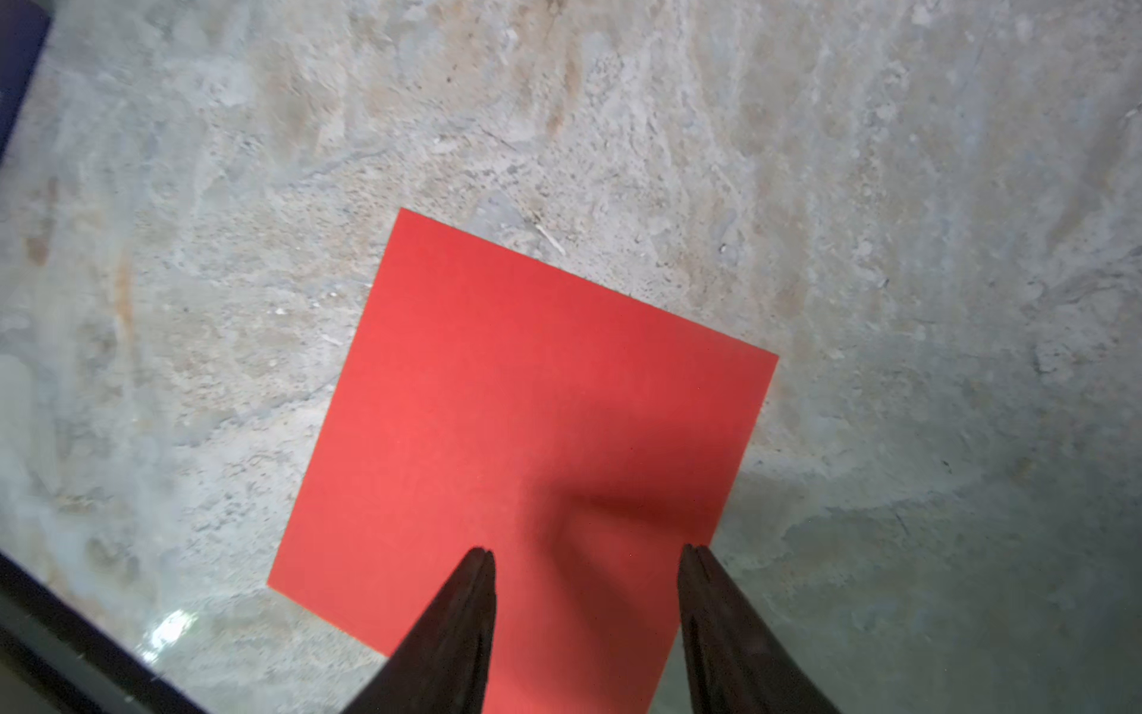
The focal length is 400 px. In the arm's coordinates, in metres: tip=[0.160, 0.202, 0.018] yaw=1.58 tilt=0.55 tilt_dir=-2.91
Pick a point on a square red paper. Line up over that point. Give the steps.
Square red paper: at (526, 402)
Spot straight below the gripper: (593, 547)
Offset right in the image ≈ -0.020 m
Offset up in the image ≈ 0.038 m
Image right, in the arm's axes = (cos(yaw), sin(yaw)) = (cos(1.58), sin(1.58)) = (-0.009, 1.000)
Image up, in the arm's axes = (-sin(yaw), cos(yaw)) = (-1.000, -0.009)
Move = offset right * image right + offset up * image up = -0.020 * (-0.009, 1.000) + 0.038 * (-1.000, -0.009) = (-0.038, -0.020) m
Goal = tip + move = (0.160, 0.202) + (-0.038, -0.020) = (0.122, 0.182) m
Length of the move = sqrt((-0.038)^2 + (-0.020)^2) = 0.043 m
Lined up before moving (within 0.02 m)? 0.043 >= 0.02, so no
